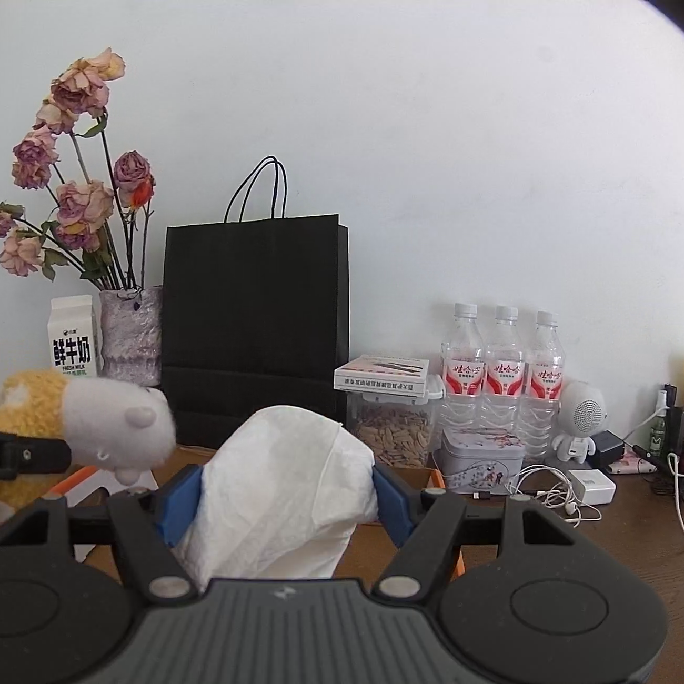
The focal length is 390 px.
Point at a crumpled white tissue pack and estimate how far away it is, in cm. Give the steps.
Pixel: (285, 484)
Edges: (199, 500), (373, 486)
Size in pixels = sqrt((373 - 199)^2 + (500 - 486)^2) = 175 px
Real size ≈ 5.6 cm
Distance from the camera = focal length * real size / size in pixels = 390 * 5.6 / 175 = 12.5 cm
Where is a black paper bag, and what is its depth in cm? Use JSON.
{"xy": [254, 315], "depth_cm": 48.8}
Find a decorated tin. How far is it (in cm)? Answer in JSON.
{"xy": [481, 458], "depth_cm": 41.9}
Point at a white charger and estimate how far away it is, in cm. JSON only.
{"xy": [594, 484], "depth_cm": 35.9}
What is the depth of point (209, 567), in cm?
10.5
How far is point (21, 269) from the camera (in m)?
0.45
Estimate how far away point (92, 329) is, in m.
0.52
